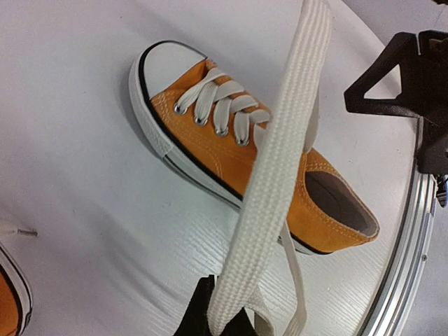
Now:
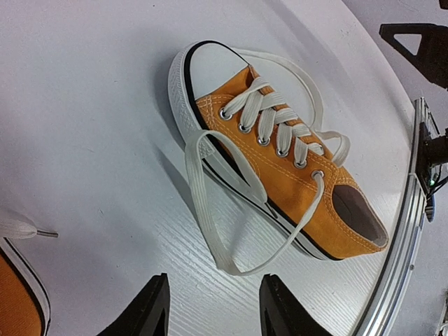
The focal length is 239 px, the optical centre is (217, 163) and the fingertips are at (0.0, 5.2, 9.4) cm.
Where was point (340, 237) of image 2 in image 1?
[320, 228]
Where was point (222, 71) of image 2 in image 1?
[176, 67]
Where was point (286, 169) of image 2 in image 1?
[249, 158]
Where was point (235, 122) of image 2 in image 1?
[190, 115]
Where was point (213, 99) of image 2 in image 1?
[166, 96]
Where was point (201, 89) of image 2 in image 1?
[155, 88]
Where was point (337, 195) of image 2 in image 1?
[319, 184]
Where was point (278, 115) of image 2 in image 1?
[234, 103]
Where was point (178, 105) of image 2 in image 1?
[137, 106]
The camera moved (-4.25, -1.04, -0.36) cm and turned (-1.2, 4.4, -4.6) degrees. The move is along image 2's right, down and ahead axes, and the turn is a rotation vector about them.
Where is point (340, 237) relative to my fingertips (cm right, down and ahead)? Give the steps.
Same point in image 1: (320, 228)
Lens distortion: too large to triangulate
Depth ~ 17.9 cm
Right of the camera ~ 10.5 cm
Down from the camera ~ 6.3 cm
From the fingertips = (right, down, depth) - fingertips = (10.5, 6.3, 17.9) - (0.0, 5.2, 9.4) = (10.5, 1.1, 8.5) cm
Between the fingers? no
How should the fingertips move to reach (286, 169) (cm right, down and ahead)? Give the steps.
Same point in image 1: (249, 158)
Lens distortion: small
Corrected for the turn = (249, 158) rotated by (1.2, -4.4, 4.6) degrees = (231, 155)
Parallax in x = 231 - 286 = -55 px
Pixels from centre = 231 - 217 = 14 px
Depth = (focal length * move right - pixels from centre * move ahead) / parallax = (239 * (-4.25) - 14 * (-0.36)) / (-55) = (-1015.75 - (-5.04)) / (-55) = -1010.71 / (-55) = 18.4 cm
Right of the camera ~ 5.5 cm
Down from the camera ~ 0.4 cm
From the fingertips = (right, down, depth) - fingertips = (5.5, 0.4, 18.4) - (0.0, 5.2, 9.4) = (5.5, -4.8, 9.0) cm
Between the fingers? no
